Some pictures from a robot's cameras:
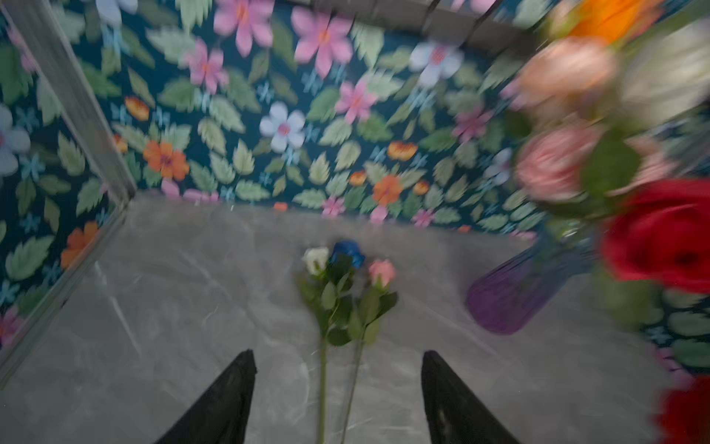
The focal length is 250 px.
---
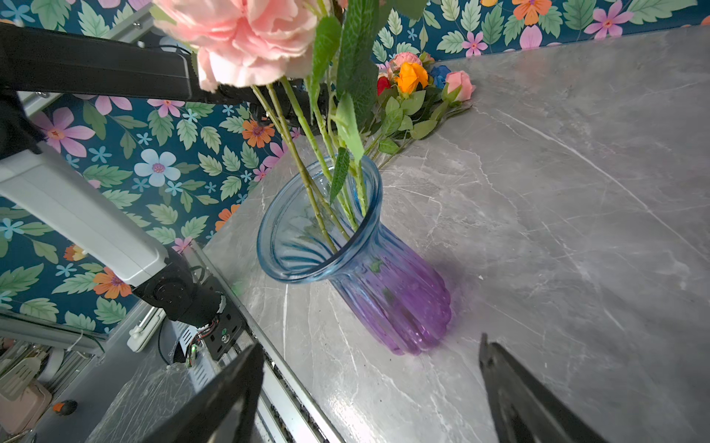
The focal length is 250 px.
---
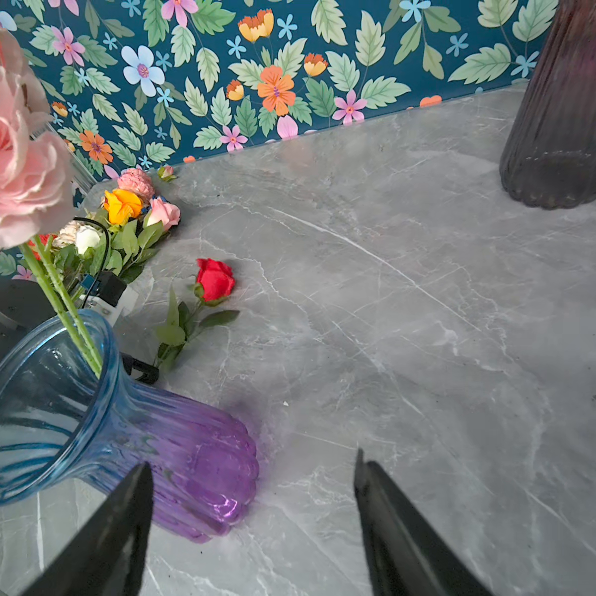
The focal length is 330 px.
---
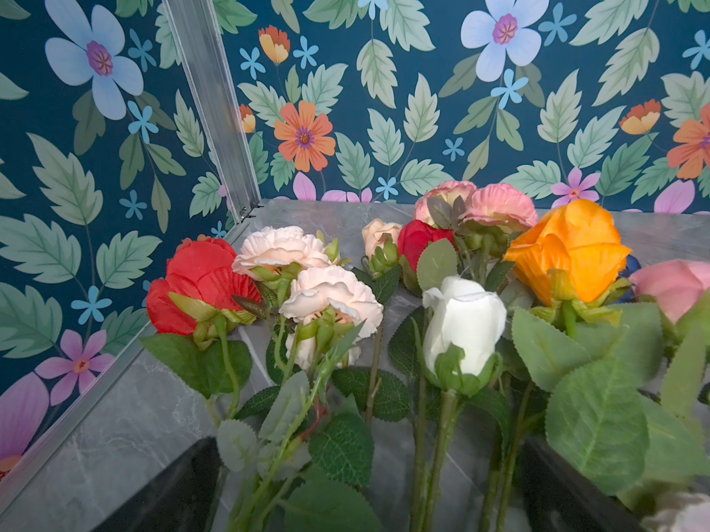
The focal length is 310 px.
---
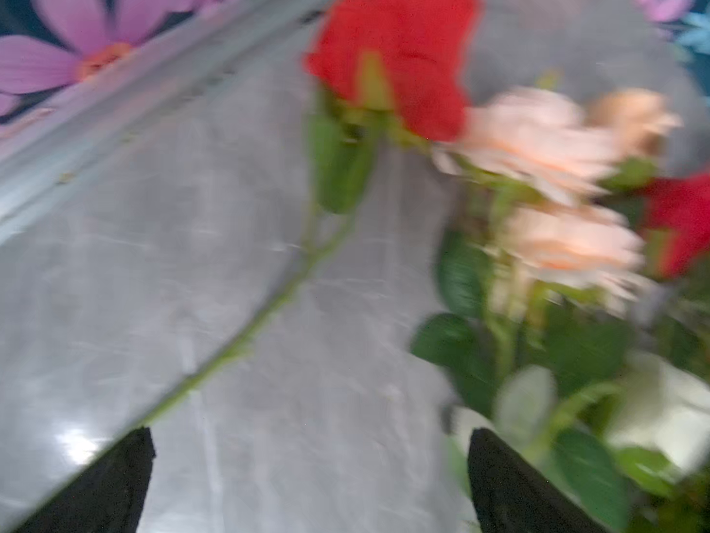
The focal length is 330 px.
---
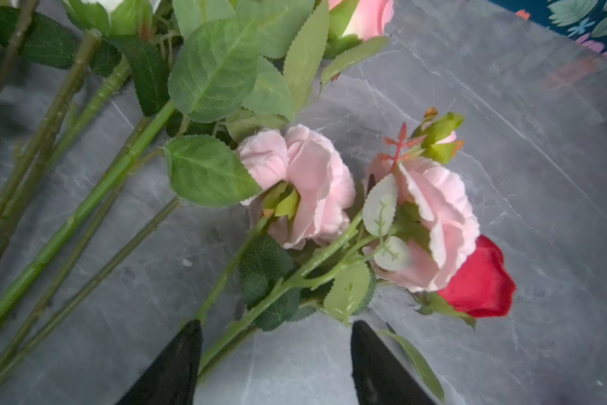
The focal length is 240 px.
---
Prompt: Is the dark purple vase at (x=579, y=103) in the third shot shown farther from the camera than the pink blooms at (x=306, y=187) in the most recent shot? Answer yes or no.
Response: Yes.

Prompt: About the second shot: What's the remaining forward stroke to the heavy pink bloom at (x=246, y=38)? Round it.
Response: About 0.06 m.

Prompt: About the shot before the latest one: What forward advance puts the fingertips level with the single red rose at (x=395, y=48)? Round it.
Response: About 0.11 m.

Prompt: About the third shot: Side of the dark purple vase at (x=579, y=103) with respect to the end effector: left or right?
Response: Right.

